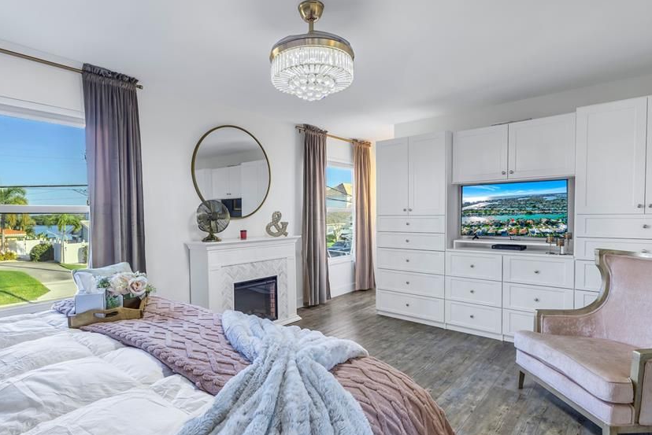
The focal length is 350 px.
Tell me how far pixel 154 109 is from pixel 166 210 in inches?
37.2

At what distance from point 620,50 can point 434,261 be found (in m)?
2.35

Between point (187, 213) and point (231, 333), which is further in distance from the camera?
point (187, 213)

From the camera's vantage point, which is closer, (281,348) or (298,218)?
(281,348)

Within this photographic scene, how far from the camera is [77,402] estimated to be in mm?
1012

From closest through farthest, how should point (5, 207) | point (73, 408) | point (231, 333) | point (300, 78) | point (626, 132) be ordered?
point (73, 408)
point (231, 333)
point (300, 78)
point (5, 207)
point (626, 132)

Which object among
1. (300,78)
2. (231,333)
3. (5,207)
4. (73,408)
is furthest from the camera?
(5,207)

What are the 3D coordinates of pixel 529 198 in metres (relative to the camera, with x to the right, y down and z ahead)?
(2.05, -0.18, 3.66)

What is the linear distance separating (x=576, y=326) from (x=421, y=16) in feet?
7.72

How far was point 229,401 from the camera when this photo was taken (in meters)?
0.93

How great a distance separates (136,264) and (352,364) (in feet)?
7.89

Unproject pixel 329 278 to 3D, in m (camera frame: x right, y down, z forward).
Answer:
(0.04, 0.96, 5.44)

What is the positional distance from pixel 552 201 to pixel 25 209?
458 cm

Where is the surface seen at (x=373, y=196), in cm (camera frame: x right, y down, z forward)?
(82, -36, 625)

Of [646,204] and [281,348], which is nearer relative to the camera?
[281,348]

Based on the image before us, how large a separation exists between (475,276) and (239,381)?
325 cm

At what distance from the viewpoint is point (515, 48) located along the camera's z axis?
8.86 ft

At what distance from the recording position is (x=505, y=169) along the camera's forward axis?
369 centimetres

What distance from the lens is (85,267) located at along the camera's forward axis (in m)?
2.84

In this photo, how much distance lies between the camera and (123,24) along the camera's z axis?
2.22 m

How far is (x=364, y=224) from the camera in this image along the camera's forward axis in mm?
5810

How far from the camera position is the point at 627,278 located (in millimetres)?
2477

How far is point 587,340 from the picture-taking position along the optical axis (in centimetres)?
237
